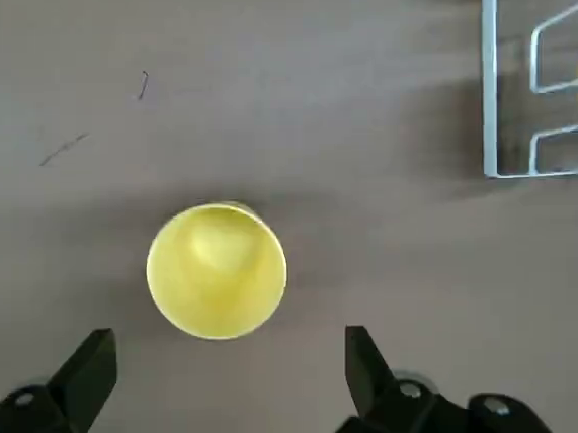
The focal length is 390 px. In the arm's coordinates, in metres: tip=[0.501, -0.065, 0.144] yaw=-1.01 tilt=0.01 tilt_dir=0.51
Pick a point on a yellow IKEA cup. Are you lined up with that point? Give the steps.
Yellow IKEA cup: at (216, 269)
Where the gripper would land: (244, 247)
Offset right in the picture: about -0.021 m
Offset up in the picture: about -0.016 m
Picture right, in the arm's axes = (cos(yaw), sin(yaw)) = (cos(-1.01), sin(-1.01)) = (0.532, -0.847)
Picture up, in the arm's axes = (-sin(yaw), cos(yaw)) = (0.847, 0.532)
Move = offset right * picture right + offset up * picture up = -0.021 * (0.532, -0.847) + (-0.016) * (0.847, 0.532) = (-0.025, 0.009) m
Target = tip + move = (0.501, -0.065) + (-0.025, 0.009) = (0.476, -0.056) m
Distance to move = sqrt((-0.025)^2 + 0.009^2) = 0.027 m
Lined up (within 0.02 m)? 0.027 >= 0.02, so no
